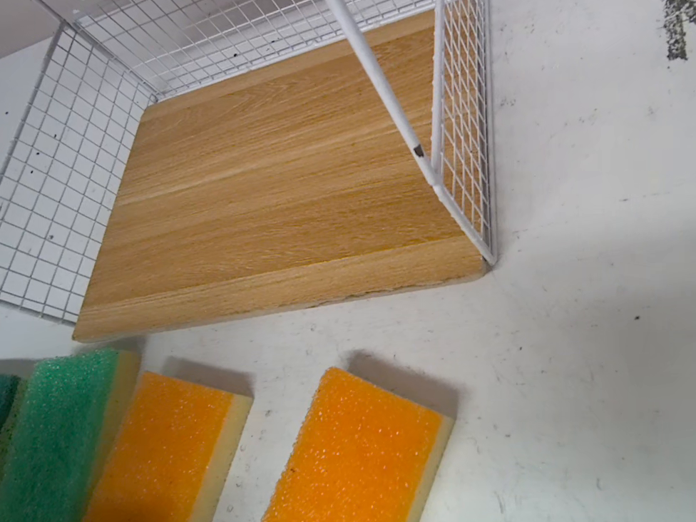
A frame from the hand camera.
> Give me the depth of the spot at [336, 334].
28.6 centimeters
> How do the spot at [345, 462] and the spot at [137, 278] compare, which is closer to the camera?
the spot at [345, 462]
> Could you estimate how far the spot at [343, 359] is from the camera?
27.8 centimeters
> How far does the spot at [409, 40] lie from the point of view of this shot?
32.6 centimeters
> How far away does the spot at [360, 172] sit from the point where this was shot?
30.3 centimeters
